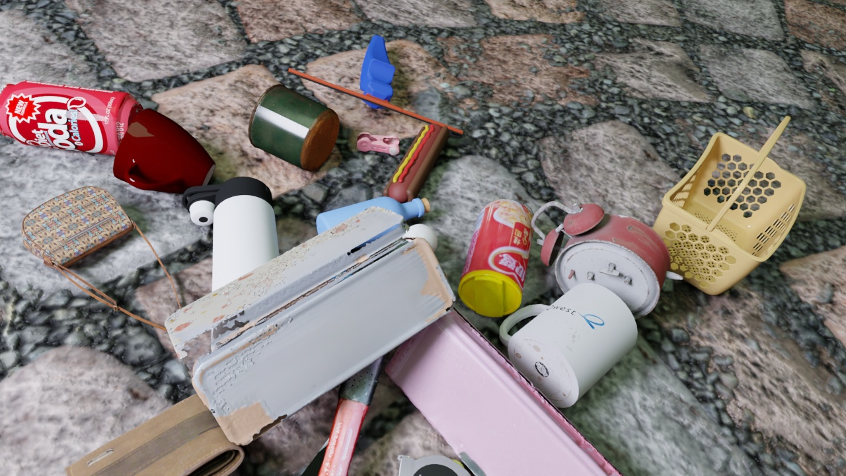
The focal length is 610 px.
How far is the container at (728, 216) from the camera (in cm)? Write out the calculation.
Endpoints: (789, 118), (670, 267)
Physical size ≈ 22.3 cm
Size in pixels = √((789 − 670)² + (267 − 118)²) = 191 px
Depth = focal length × physical size ÷ size in pixels = 610 × 22.3 ÷ 191 = 71.2 cm
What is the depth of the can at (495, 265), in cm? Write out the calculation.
Endpoints: (506, 199), (486, 316)
Physical size ≈ 13.1 cm
Size in pixels = √((506 − 486)² + (316 − 199)²) = 119 px
Depth = focal length × physical size ÷ size in pixels = 610 × 13.1 ÷ 119 = 67.2 cm
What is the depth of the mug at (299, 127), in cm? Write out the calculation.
Endpoints: (254, 108), (334, 146)
Physical size ≈ 11.1 cm
Size in pixels = √((334 − 254)² + (146 − 108)²) = 89 px
Depth = focal length × physical size ÷ size in pixels = 610 × 11.1 ÷ 89 = 76.1 cm
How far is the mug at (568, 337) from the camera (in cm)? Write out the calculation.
Endpoints: (524, 376), (612, 291)
Physical size ≈ 12.2 cm
Size in pixels = √((612 − 524)² + (376 − 291)²) = 122 px
Depth = focal length × physical size ÷ size in pixels = 610 × 12.2 ÷ 122 = 61.0 cm
